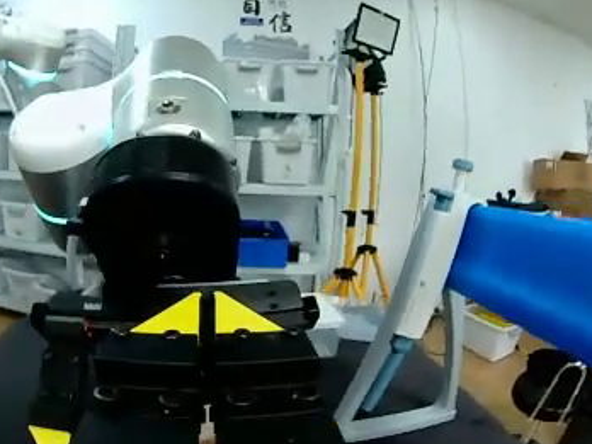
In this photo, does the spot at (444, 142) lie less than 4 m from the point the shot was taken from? Yes
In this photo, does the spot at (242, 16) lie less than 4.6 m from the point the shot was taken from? Yes
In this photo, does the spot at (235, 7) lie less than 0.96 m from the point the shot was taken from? No
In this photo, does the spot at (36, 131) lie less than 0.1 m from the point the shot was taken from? No
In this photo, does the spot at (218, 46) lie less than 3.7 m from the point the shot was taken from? Yes
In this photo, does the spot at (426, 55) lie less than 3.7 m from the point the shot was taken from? Yes
